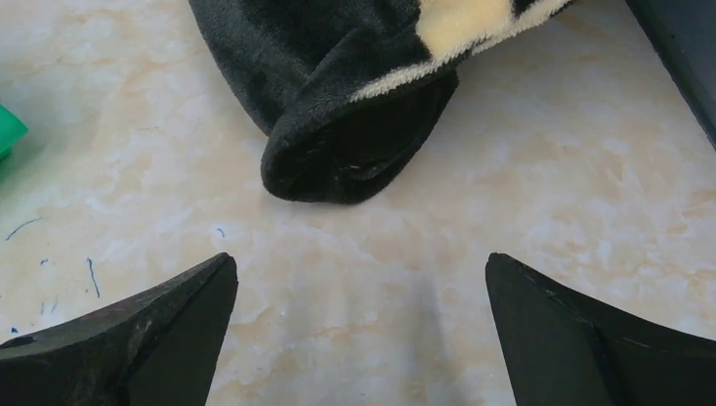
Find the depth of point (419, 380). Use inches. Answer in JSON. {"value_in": 7.6}
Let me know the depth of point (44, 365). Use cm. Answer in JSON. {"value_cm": 6.3}
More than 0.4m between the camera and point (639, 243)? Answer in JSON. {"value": false}
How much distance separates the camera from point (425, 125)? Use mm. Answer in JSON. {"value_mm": 233}
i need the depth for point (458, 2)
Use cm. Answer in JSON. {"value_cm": 14.7}
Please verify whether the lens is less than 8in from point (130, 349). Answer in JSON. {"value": true}
